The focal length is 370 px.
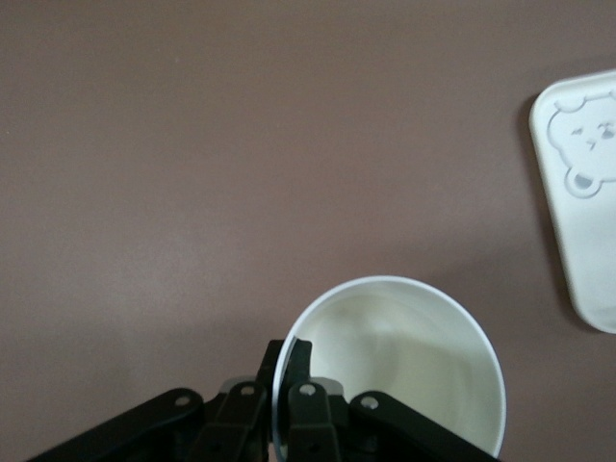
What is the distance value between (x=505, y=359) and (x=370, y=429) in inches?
10.74

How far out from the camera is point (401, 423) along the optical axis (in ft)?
0.33

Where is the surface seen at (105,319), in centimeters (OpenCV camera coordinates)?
(-18.6, 7.6, 33.6)

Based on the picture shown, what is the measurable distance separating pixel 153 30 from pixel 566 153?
399 millimetres

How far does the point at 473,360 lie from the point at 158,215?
0.29 metres

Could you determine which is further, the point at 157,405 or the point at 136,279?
the point at 136,279

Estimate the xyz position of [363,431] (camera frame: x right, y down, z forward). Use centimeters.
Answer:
(1.5, 5.6, 10.6)

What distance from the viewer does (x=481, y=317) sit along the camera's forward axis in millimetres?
326

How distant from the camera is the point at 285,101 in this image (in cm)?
34.5

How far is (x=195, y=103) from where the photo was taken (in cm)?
34.7

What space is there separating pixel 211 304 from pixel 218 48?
0.24m

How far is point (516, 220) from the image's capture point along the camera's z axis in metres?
0.33

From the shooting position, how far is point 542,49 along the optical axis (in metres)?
0.34

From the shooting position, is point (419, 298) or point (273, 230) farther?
point (273, 230)

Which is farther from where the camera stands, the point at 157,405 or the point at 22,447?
the point at 22,447

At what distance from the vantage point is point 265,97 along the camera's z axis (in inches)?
13.61

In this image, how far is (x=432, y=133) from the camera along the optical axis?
0.34 metres

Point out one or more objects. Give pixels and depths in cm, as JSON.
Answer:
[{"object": "tray", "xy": [587, 192], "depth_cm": 32.7}]
